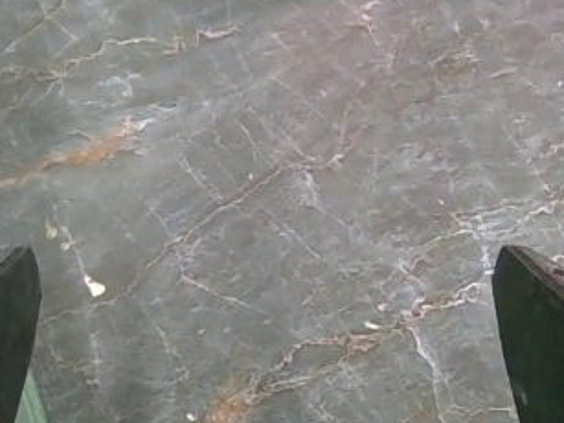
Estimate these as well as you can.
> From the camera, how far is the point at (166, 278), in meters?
Roughly 0.249 meters
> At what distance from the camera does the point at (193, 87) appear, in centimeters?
Roughly 28.4 centimeters
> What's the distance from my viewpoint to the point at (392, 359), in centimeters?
Roughly 24.0 centimeters
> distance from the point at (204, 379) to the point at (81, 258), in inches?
Roughly 2.2 inches
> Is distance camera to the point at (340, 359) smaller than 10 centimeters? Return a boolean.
False
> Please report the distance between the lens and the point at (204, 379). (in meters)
Roughly 0.234 meters
